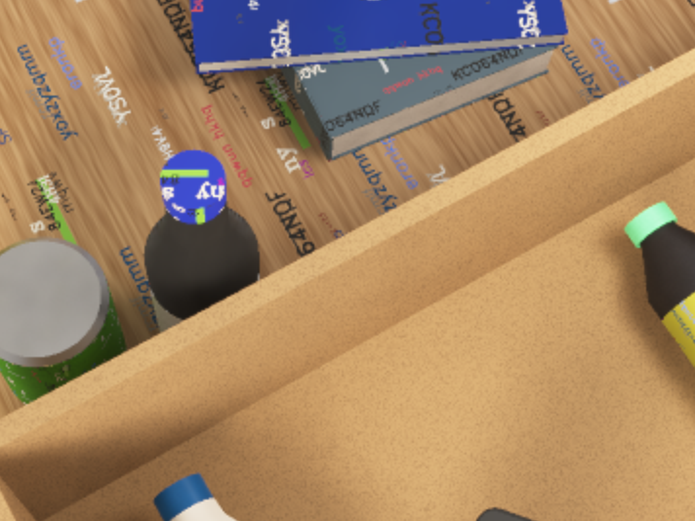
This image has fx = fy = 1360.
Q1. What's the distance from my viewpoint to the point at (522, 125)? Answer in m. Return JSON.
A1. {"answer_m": 0.90}

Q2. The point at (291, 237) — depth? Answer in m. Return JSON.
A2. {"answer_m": 0.86}

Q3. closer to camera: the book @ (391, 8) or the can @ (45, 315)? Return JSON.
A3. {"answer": "can"}

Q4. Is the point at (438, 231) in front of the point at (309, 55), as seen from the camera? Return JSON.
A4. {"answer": true}

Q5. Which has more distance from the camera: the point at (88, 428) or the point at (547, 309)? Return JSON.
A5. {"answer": "point at (547, 309)"}

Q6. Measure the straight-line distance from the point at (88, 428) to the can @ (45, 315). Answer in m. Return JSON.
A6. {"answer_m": 0.07}

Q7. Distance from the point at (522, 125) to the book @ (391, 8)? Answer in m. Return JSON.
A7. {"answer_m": 0.12}

